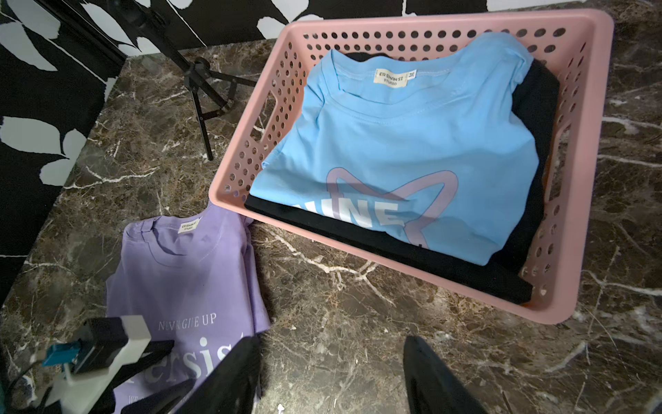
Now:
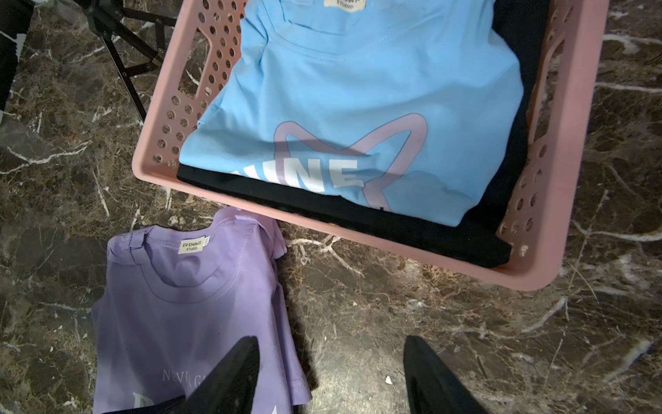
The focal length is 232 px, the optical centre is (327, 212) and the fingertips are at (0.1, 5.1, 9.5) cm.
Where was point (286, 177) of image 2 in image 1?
[340, 213]
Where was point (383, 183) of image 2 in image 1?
[420, 224]
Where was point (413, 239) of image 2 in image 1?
[447, 273]
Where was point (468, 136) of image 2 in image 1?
[492, 192]
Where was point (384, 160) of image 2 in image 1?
[420, 205]
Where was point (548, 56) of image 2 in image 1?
[558, 134]
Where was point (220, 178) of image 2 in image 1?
[282, 209]
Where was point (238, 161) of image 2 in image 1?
[300, 197]
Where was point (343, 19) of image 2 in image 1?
[387, 93]
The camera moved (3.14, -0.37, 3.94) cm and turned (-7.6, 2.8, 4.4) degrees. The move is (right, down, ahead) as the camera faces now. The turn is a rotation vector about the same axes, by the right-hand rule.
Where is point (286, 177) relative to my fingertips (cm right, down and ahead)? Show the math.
In image 1: (340, 213)
Lens distortion: small
Corrected for the turn = (340, 213) rotated by (7.6, -2.8, -4.4) degrees = (328, 182)
Disparity in x = 328 - 286 = 42 px
Pixels from centre = 328 - 327 = 1 px
Depth = (focal length × move right - pixels from centre × move ahead) / disparity = (232 × 3.14 - 1 × 3.94) / 42 = (728.48 - 3.94) / 42 = 724.54 / 42 = 17.3 cm
Right of the camera ≈ -3.0 cm
Down from the camera ≈ -2.4 cm
From the fingertips = (right, down, depth) - fingertips = (-3.0, -2.4, 17.3) - (0.1, 5.1, 9.5) = (-3.1, -7.5, 7.8) cm
Between the fingers? no
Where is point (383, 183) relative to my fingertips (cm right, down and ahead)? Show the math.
In image 1: (420, 224)
Lens distortion: small
Corrected for the turn = (420, 224) rotated by (7.6, -2.8, -4.4) degrees = (407, 187)
Disparity in x = 407 - 383 = 24 px
Pixels from centre = 407 - 327 = 80 px
Depth = (focal length × move right - pixels from centre × move ahead) / disparity = (232 × 3.14 - 80 × 3.94) / 24 = (728.48 - 315.2) / 24 = 413.28 / 24 = 17.2 cm
Right of the camera ≈ 4.2 cm
Down from the camera ≈ -2.0 cm
From the fingertips = (right, down, depth) - fingertips = (4.2, -2.0, 17.2) - (0.1, 5.1, 9.5) = (4.1, -7.1, 7.7) cm
Between the fingers? no
